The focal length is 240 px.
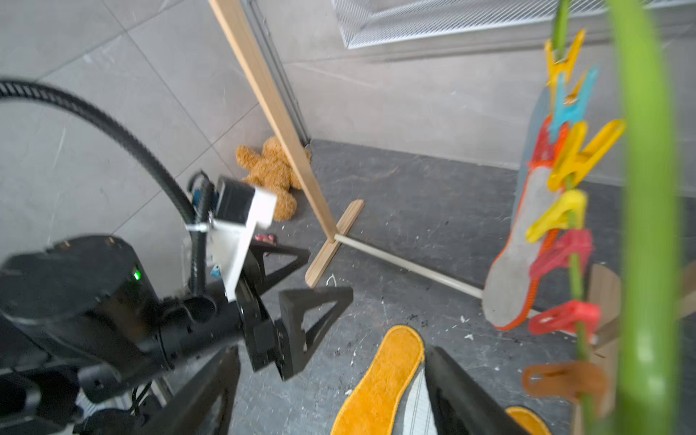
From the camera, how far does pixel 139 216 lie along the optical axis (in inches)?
21.96

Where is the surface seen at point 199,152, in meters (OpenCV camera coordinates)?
(-0.345, -0.157, 0.622)

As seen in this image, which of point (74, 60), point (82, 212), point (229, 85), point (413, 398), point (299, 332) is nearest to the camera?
point (299, 332)

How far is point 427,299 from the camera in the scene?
1.365 feet

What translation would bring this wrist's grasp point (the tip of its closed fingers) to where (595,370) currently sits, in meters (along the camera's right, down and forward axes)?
(0.133, 0.022, 0.030)

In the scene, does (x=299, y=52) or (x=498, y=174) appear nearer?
(x=498, y=174)

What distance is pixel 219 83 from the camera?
24.34 inches

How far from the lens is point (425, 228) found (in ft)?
1.63

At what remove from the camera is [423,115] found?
56.7 cm

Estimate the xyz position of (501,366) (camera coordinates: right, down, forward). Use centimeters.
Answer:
(23.0, 19.1, 33.6)

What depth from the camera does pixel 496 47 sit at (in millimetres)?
412

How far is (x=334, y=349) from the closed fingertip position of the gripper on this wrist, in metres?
0.36

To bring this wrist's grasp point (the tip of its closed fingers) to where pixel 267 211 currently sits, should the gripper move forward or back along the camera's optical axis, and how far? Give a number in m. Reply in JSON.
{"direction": "forward", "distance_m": 0.108}

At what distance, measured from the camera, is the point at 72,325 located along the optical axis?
136mm

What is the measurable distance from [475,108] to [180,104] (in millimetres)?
648

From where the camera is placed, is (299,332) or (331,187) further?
(331,187)

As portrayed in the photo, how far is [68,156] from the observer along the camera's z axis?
44.9 cm

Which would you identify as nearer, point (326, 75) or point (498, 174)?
point (498, 174)

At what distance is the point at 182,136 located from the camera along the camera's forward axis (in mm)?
583

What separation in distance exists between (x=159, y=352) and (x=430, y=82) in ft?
1.92

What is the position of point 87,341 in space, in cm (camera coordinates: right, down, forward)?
(-14.6, 6.8, 14.3)

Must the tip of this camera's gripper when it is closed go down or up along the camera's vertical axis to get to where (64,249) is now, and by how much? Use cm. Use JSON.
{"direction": "up", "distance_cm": 3.1}

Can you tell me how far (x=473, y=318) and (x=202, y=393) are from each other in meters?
0.41

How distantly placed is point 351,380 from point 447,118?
522 mm

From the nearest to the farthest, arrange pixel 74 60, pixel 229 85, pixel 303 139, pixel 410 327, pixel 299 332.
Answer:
pixel 299 332 < pixel 410 327 < pixel 74 60 < pixel 229 85 < pixel 303 139

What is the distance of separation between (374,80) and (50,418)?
0.66 meters

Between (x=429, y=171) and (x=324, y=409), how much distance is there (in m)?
0.49
